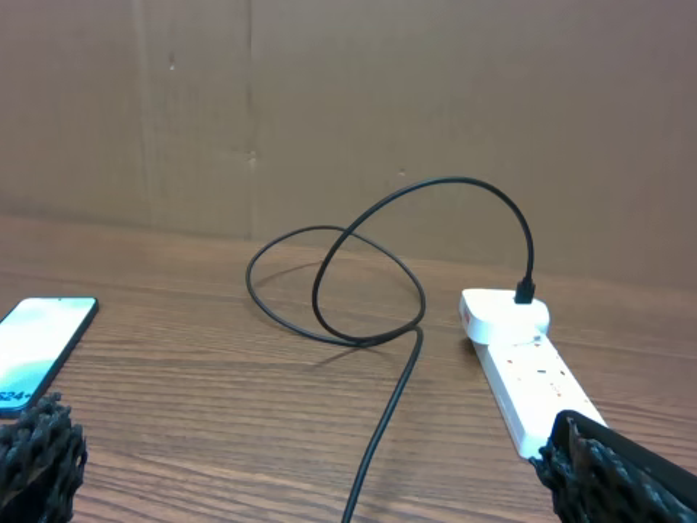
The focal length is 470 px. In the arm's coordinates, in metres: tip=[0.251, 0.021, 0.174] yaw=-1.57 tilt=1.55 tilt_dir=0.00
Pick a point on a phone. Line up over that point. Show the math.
Phone: at (0, 378)
Going straight down, the gripper lands: below the image
Gap right in the image ≈ -0.239 m
Gap up in the image ≈ 0.211 m
Image right, in the arm's axes = (cos(yaw), sin(yaw)) = (cos(-1.57), sin(-1.57)) = (0.001, -1.000)
Image up, in the arm's axes = (-sin(yaw), cos(yaw)) = (1.000, 0.001)
Move = gap right × image right + gap up × image up = -0.239 × (0.001, -1.000) + 0.211 × (1.000, 0.001) = (0.211, 0.239) m
Goal = tip + move = (0.251, 0.021) + (0.211, 0.239) = (0.462, 0.260) m
Distance to move = √(0.211² + 0.239²) = 0.319 m
Lined up before the move (within 0.02 m)? 0.319 ≥ 0.02, so no
